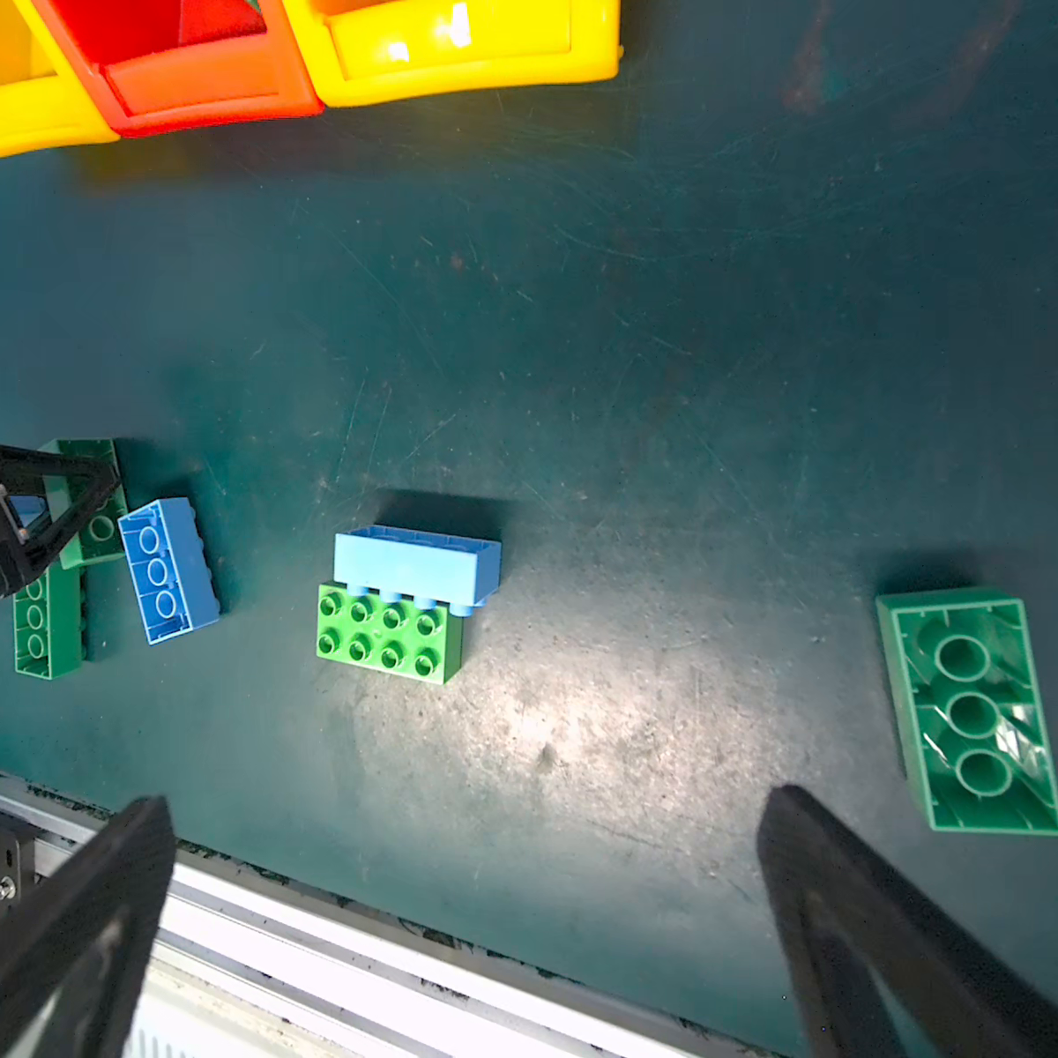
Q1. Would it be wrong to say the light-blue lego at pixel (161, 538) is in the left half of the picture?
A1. no

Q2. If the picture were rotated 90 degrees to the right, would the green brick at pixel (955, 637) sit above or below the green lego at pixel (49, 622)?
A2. below

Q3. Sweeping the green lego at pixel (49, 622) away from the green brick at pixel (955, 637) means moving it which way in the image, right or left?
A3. left

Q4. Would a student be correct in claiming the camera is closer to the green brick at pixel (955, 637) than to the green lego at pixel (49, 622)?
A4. yes

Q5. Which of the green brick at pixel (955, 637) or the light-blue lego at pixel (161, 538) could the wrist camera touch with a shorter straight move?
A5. the green brick

